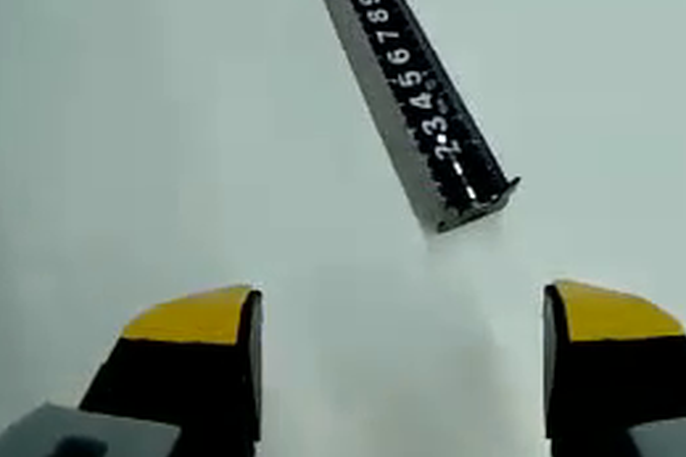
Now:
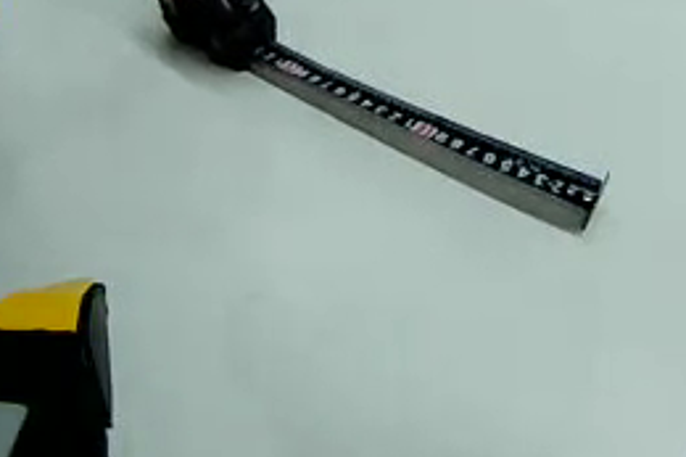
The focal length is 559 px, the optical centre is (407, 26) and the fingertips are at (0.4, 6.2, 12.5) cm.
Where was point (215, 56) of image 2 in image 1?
out of view
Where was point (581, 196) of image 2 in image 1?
[467, 187]
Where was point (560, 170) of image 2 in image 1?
[470, 131]
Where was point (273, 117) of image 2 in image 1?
out of view
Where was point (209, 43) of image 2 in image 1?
out of view
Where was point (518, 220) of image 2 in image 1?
[379, 161]
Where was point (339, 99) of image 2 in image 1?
out of view
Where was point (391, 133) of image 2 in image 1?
out of view
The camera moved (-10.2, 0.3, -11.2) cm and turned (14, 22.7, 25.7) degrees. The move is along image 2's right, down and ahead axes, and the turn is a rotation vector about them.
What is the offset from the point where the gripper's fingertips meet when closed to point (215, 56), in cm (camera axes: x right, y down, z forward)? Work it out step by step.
Match in image 1: out of view, so can't triangulate
Depth by eye ≈ 35.6 cm
Right of the camera ≈ -12.8 cm
Down from the camera ≈ 2.0 cm
Offset = (right, down, depth) − fingertips = (-12.8, 2.0, 35.6) − (0.4, 6.2, 12.5) = (-13.2, -4.2, 23.1) cm
Would closing now pinch that exact spot? no
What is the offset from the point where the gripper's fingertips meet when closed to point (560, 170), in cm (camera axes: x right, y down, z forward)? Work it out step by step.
Match in image 1: (470, 131)
Lens distortion: small
Without the rotation = (470, 131) rotated by (-14, -22.7, -25.7) degrees = (324, 292)
Shift in x = 324 − 560 = -236 px
Pixels from centre = 324 − 407 = -83 px
Depth = (focal length × move right − pixels from centre × move ahead) ÷ shift = (559 × (-10.2) − (-83) × (-11.2)) ÷ (-236) = (-5701.8 − 929.6) ÷ (-236) = -6631.4 ÷ (-236) = 28.1 cm
Right of the camera ≈ 8.1 cm
Down from the camera ≈ 7.6 cm
Offset = (right, down, depth) − fingertips = (8.1, 7.6, 28.1) − (0.4, 6.2, 12.5) = (7.7, 1.4, 15.6) cm
Would closing now pinch that exact spot? no
